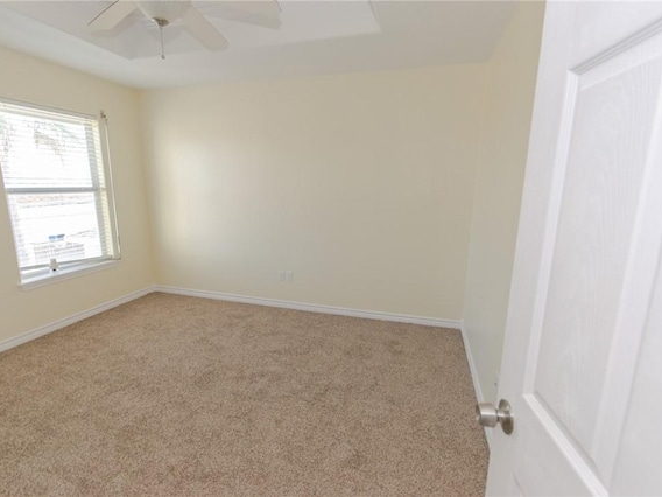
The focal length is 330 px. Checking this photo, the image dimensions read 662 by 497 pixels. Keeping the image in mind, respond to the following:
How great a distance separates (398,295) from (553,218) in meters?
2.82

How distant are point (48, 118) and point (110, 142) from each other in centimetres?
56

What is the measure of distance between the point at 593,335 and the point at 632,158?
0.81 feet

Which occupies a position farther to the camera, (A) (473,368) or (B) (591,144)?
(A) (473,368)

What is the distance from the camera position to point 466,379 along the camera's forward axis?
7.79 feet

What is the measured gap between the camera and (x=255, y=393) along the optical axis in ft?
7.25

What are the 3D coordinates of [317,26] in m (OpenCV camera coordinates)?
(-0.09, -1.59, 2.35)

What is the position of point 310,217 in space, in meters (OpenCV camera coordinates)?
(-0.21, -0.32, 3.42)

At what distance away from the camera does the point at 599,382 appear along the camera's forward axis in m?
0.46

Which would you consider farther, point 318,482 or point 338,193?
point 338,193

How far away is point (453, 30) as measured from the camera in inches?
85.1

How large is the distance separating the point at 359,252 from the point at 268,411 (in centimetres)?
177

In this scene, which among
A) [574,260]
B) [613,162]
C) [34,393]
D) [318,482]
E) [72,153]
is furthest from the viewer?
[72,153]

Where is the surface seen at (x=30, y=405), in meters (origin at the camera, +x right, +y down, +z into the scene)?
(-1.88, 0.98, 2.07)

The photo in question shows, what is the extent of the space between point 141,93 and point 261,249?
2.23 m

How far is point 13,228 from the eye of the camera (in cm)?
276

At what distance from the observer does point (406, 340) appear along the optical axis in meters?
2.96

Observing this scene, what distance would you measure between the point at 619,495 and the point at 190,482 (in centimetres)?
174

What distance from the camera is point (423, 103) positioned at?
9.54ft

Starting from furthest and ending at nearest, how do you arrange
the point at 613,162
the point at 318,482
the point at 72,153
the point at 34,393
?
the point at 72,153
the point at 34,393
the point at 318,482
the point at 613,162

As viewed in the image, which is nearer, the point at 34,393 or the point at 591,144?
the point at 591,144

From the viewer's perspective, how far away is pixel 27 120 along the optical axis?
2.81 m

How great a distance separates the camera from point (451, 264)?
3.13 m
